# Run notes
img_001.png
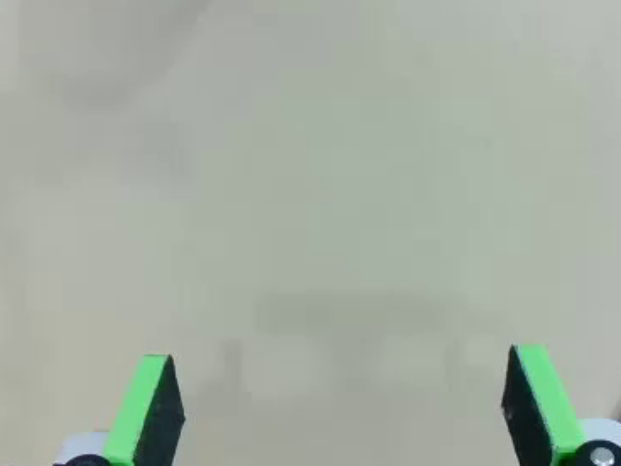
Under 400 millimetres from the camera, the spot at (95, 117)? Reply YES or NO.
YES
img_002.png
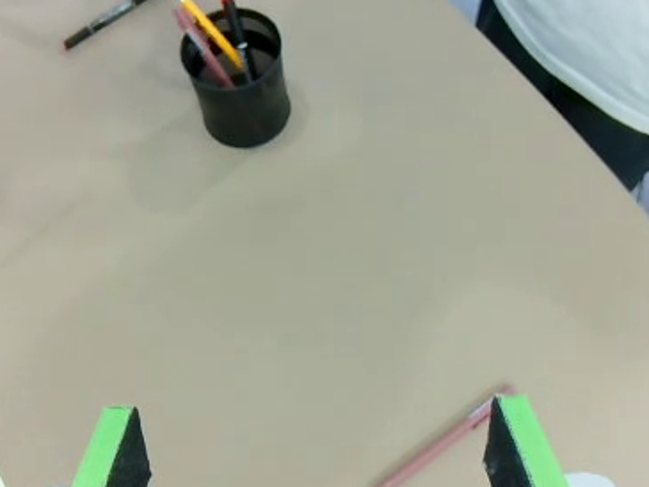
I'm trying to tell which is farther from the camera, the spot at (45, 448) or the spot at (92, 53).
I think the spot at (92, 53).
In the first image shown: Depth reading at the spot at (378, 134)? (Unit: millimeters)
Estimated at 277 millimetres.
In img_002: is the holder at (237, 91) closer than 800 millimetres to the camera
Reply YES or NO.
YES
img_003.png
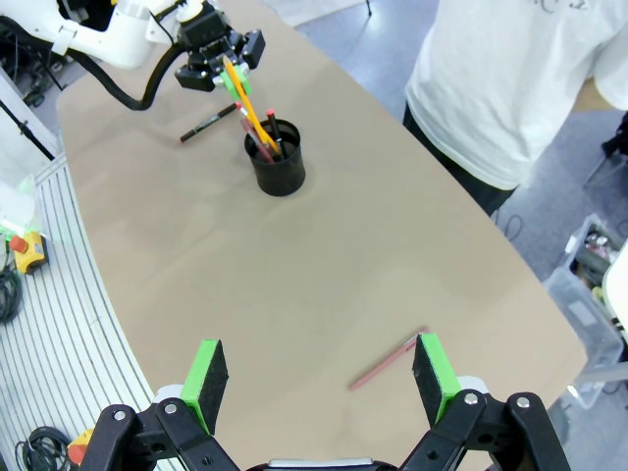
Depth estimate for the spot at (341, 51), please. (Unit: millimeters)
About 2020 millimetres.
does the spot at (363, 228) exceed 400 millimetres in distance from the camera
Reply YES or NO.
YES
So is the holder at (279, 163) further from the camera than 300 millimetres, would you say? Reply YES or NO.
YES
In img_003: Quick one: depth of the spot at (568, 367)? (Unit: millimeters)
The spot at (568, 367) sits about 454 millimetres away.
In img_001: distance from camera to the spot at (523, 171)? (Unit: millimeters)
Around 284 millimetres.
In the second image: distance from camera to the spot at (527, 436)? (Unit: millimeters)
About 130 millimetres from the camera.
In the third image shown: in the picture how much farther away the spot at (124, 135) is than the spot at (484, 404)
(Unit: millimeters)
Around 551 millimetres, I think.
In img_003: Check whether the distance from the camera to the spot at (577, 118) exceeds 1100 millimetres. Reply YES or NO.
YES
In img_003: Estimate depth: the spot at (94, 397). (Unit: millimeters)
Estimated at 591 millimetres.
